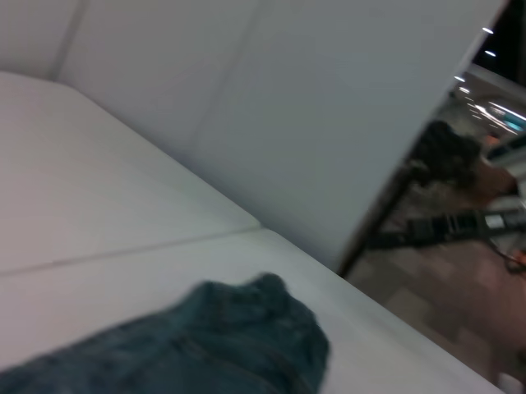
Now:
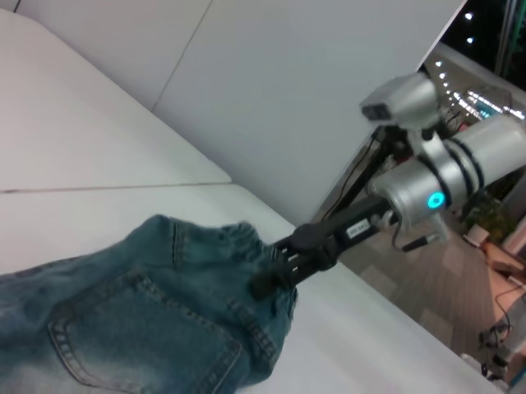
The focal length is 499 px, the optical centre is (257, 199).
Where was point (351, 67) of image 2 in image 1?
[369, 111]
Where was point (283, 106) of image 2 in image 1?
[306, 150]
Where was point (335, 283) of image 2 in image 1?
[368, 324]
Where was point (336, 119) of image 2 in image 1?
[358, 161]
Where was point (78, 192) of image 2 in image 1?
[123, 256]
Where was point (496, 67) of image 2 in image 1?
[518, 78]
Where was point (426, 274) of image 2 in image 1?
[460, 292]
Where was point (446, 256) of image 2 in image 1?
[480, 272]
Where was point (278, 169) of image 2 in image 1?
[304, 211]
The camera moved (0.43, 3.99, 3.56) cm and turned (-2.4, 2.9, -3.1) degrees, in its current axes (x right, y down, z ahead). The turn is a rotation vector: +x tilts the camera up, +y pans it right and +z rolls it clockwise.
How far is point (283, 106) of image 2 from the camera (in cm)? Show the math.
In image 1: (306, 150)
Lens distortion: small
Without the rotation = (306, 150) rotated by (2.4, -2.9, 3.1) degrees = (284, 131)
Shift in y = 131 - 106 = 25 px
Pixels from centre = 131 - 199 = -68 px
Depth = (focal length * move down - pixels from centre * move ahead) / shift = (499 * 3.99 - (-68) * 3.56) / 25 = (1991.01 - (-242.08)) / 25 = 2233.09 / 25 = 89.3 cm
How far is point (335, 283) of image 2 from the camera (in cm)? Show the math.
In image 1: (368, 324)
Lens distortion: small
Without the rotation = (368, 324) rotated by (2.4, -2.9, 3.1) degrees = (335, 306)
Shift in y = 306 - 283 = 23 px
Pixels from centre = 306 - 199 = 107 px
Depth = (focal length * move down - pixels from centre * move ahead) / shift = (499 * 3.99 - 107 * 3.56) / 23 = (1991.01 - 380.92) / 23 = 1610.09 / 23 = 70.0 cm
